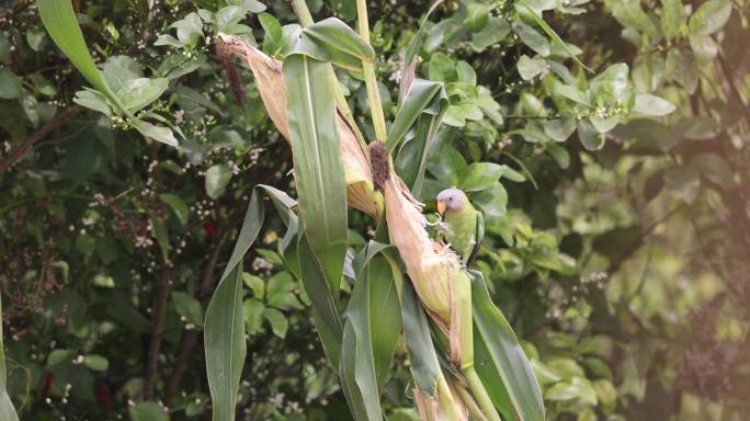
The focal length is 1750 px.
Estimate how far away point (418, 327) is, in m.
2.544
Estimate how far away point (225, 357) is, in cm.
266.4
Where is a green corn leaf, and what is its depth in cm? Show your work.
Pixel: (318, 163)
Edge pixels: (303, 56), (336, 295)
Apparent size = √((336 − 303)² + (295 − 56)²) = 241 px
True size ≈ 34.1 cm
Distance from the camera = focal length × true size / apparent size = 1750 × 34.1 / 241 = 247.6 cm
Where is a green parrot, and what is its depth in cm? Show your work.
Pixel: (461, 224)
Edge pixels: (449, 189), (473, 261)
Apparent size = √((473 − 449)² + (261 − 189)²) = 76 px
True size ≈ 11.6 cm
Distance from the camera = focal length × true size / apparent size = 1750 × 11.6 / 76 = 267.1 cm
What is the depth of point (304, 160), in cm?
247.5
